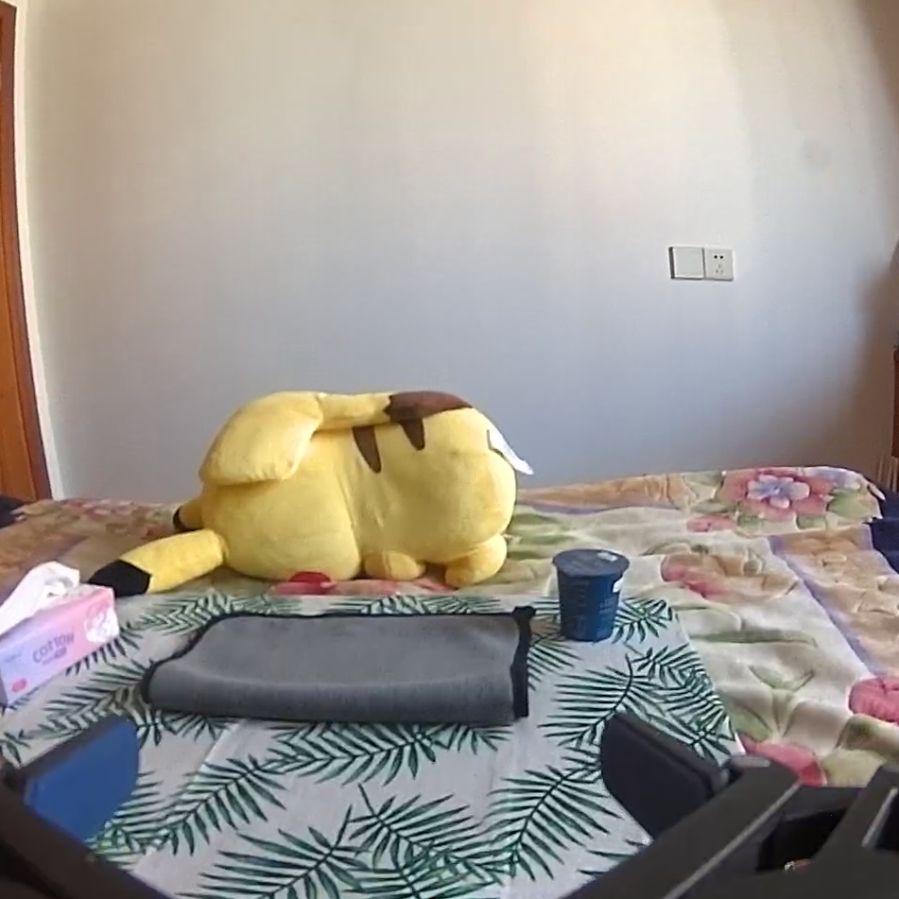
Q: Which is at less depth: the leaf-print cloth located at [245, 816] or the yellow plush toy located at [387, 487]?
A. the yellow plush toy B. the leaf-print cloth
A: B
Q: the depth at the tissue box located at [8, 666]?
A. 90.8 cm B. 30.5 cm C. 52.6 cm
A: C
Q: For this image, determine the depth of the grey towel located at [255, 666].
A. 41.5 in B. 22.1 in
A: B
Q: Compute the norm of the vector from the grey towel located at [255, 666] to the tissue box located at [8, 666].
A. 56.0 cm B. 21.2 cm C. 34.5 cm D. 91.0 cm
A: B
